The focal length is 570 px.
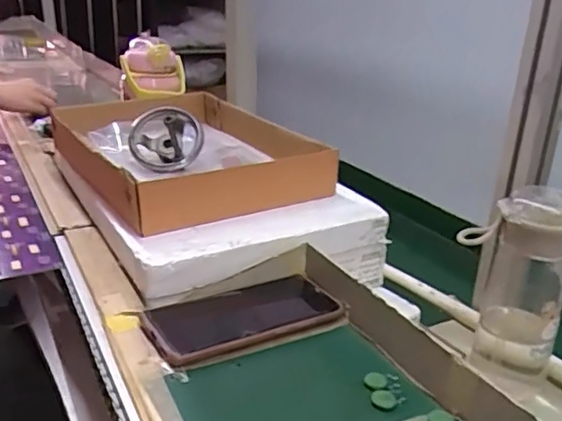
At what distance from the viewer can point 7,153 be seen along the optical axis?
1.027 metres

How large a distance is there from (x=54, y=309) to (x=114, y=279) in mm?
194

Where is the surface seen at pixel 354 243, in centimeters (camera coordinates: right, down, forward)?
(8.2, 3.7, 64.2)

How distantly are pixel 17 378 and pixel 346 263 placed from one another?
0.768 meters

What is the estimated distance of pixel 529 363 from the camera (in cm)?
57.5

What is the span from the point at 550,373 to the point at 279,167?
35.5 centimetres

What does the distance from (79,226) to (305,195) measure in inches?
10.77

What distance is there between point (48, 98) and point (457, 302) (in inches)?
40.21

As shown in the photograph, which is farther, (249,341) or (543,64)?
(543,64)

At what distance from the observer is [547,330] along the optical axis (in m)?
0.557

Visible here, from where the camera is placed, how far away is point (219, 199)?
0.609m

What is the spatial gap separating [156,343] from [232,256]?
0.429 ft

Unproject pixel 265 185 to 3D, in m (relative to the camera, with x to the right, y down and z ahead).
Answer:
(-0.017, -0.028, 0.637)

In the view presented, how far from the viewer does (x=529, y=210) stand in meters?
0.537

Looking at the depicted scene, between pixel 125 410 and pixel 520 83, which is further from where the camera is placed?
pixel 520 83

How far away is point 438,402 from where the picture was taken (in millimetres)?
417

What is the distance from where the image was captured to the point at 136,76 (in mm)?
1029

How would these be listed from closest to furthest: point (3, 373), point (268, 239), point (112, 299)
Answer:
point (112, 299) → point (268, 239) → point (3, 373)

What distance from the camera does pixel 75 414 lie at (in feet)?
1.774

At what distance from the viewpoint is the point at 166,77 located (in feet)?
3.401

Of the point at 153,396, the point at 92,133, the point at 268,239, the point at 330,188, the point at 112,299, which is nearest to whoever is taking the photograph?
the point at 153,396

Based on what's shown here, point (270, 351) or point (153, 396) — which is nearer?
point (153, 396)

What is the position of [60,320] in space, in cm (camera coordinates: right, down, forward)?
(-26.2, 13.2, 68.4)
